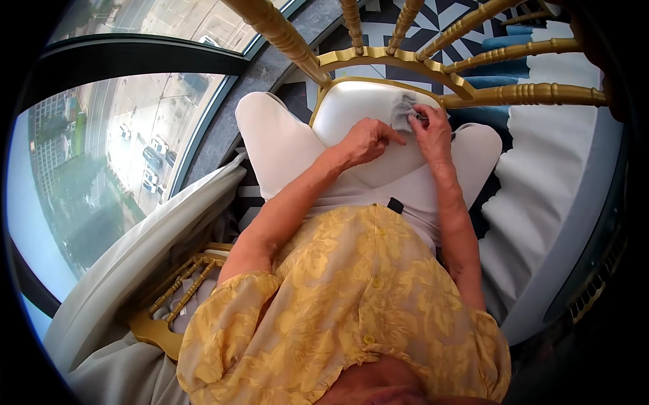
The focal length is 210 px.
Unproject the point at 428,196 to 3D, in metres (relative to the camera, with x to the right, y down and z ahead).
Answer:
(0.234, -0.004, 0.429)

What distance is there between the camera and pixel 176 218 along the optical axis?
477 mm

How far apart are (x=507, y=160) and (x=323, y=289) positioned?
0.583 meters

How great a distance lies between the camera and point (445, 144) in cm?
34.0

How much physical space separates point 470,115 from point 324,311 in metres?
0.790

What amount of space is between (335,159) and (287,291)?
0.226 metres

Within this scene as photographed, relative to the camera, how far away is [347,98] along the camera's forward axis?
1.401 feet

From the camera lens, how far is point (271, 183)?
1.559ft

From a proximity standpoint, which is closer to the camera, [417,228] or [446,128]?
[446,128]

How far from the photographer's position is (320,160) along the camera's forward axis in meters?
0.353

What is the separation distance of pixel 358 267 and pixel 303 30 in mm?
786

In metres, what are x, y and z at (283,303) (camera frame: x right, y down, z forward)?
(-0.046, 0.113, 0.198)

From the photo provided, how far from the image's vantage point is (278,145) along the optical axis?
437 mm

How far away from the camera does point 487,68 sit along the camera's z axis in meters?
0.500

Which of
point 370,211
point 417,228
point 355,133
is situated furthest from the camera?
point 417,228

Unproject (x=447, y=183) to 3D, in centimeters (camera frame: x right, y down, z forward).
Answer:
(22.5, -2.7, 33.7)

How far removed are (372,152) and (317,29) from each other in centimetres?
58.2

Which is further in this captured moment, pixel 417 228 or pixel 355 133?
pixel 417 228

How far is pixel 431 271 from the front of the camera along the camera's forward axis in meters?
0.246

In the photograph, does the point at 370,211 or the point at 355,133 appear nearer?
the point at 370,211

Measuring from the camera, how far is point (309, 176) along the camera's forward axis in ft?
1.124

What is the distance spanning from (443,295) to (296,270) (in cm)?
19.8

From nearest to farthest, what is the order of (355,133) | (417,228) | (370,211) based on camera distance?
(370,211) → (355,133) → (417,228)
